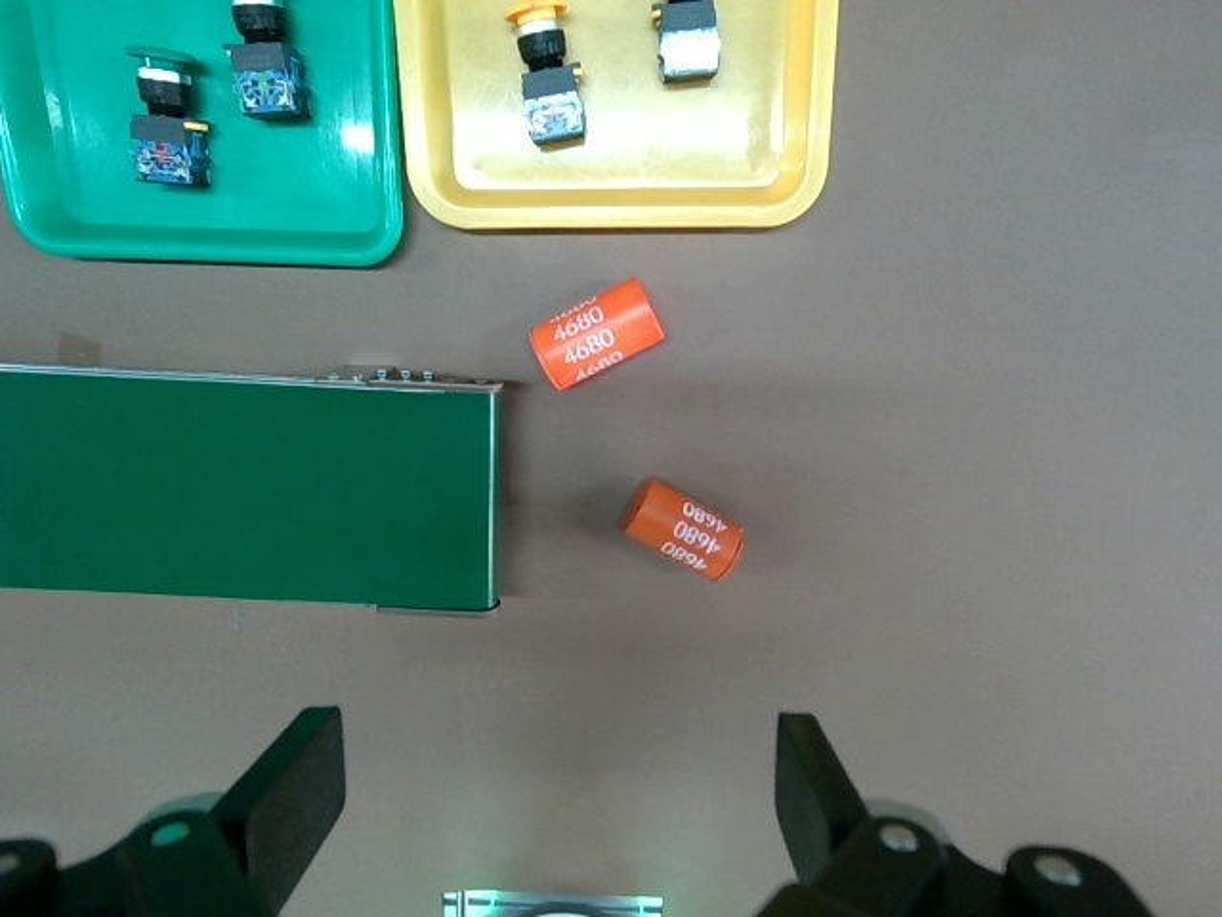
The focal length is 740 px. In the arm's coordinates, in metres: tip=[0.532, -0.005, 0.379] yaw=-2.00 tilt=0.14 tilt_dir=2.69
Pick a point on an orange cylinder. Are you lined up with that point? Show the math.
Orange cylinder: at (613, 325)
Going straight down, the gripper lands at: (596, 412)
Offset right in the picture ≈ 0.012 m
Offset up in the picture ≈ 0.065 m
Picture right, in the arm's axes = (cos(yaw), sin(yaw)) = (cos(-2.00), sin(-2.00)) = (-0.416, -0.909)
Picture up, in the arm's axes = (-sin(yaw), cos(yaw)) = (0.909, -0.416)
Move = offset right × picture right + offset up × picture up = 0.012 × (-0.416, -0.909) + 0.065 × (0.909, -0.416) = (0.054, -0.038) m
New position = tip + move = (0.532, -0.005) + (0.054, -0.038) = (0.586, -0.043) m
Distance to move = √(0.054² + (-0.038)²) = 0.066 m
Lined up (within 0.02 m)? 0.066 ≥ 0.02, so no
